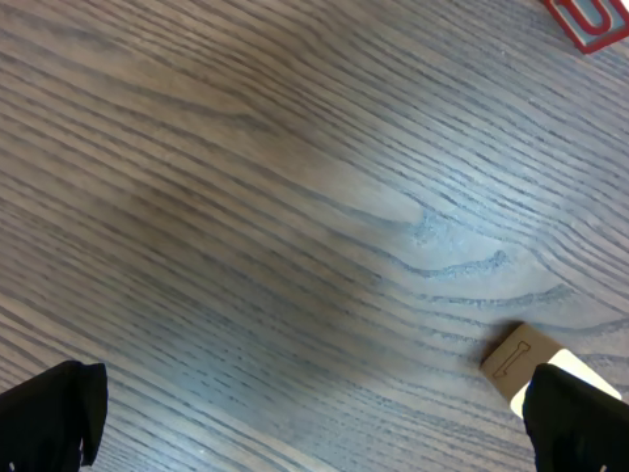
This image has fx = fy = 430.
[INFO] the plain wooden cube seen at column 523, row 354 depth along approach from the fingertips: 5.7 centimetres
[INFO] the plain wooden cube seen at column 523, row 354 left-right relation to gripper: right
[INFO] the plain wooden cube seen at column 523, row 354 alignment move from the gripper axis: 8.8 centimetres right and 4.1 centimetres down
